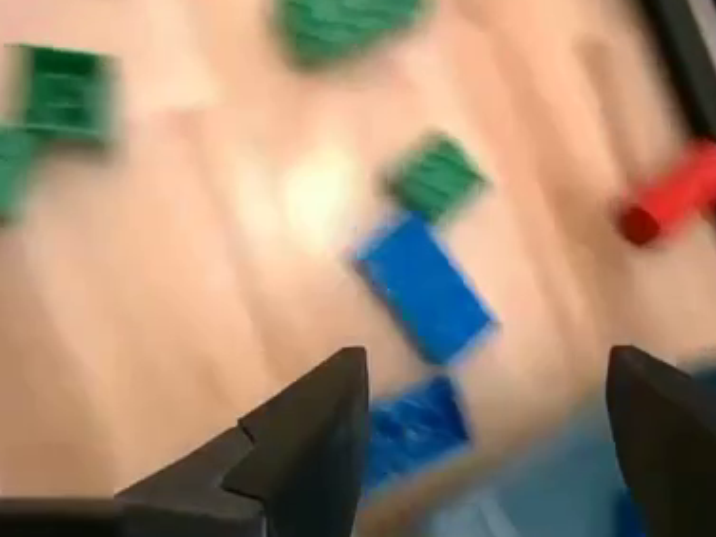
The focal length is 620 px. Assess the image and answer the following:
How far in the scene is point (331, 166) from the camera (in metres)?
0.28

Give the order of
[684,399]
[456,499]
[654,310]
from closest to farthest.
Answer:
[684,399]
[456,499]
[654,310]

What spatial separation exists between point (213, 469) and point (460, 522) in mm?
236

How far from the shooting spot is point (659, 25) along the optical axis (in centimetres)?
31.6

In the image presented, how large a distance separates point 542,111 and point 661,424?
0.25 m

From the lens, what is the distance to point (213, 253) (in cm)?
26.7

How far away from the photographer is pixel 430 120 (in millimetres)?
290

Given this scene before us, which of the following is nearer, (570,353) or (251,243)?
(251,243)

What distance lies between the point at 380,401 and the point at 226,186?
113 mm

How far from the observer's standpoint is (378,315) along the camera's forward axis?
27.7cm

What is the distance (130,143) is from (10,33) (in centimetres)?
6.2

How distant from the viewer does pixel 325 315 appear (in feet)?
0.89

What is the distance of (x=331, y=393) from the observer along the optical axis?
86mm

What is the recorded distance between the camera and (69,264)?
256mm

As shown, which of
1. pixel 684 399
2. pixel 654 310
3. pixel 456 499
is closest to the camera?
pixel 684 399

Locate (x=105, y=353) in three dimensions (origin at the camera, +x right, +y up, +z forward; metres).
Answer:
(-0.099, -0.034, 0.255)

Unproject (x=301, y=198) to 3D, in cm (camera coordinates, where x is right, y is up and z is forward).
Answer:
(-2.4, 3.1, 27.5)

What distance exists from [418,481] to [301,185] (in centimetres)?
14.1

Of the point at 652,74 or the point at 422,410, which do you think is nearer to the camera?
the point at 422,410

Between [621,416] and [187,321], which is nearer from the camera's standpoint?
[621,416]

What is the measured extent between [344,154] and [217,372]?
0.11 m

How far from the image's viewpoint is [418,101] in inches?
11.41

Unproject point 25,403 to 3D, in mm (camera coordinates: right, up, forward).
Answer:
(-126, -52, 249)
